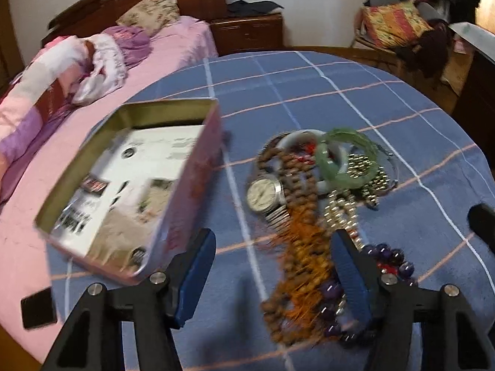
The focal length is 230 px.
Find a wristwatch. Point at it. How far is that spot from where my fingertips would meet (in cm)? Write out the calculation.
Where the fingertips would meet: pixel (271, 234), depth ≈ 13.1 cm
Wristwatch: pixel (266, 200), depth ≈ 18.9 cm
Ahead = object depth - fingertip depth = 18.9 - 13.1 = 5.8 cm
Right of the fingertips ≈ -0.4 cm
Down from the fingertips ≈ -1.4 cm
Straight-line distance = sqrt(ahead^2 + right^2 + down^2) = sqrt(5.8^2 + (-0.4)^2 + (-1.4)^2) = 6.0 cm
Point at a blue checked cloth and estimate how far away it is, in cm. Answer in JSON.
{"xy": [268, 94], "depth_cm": 31.7}
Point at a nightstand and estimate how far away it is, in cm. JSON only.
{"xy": [239, 34], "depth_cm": 142.2}
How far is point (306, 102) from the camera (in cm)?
30.3
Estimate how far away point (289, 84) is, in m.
0.334
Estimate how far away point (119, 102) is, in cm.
65.0
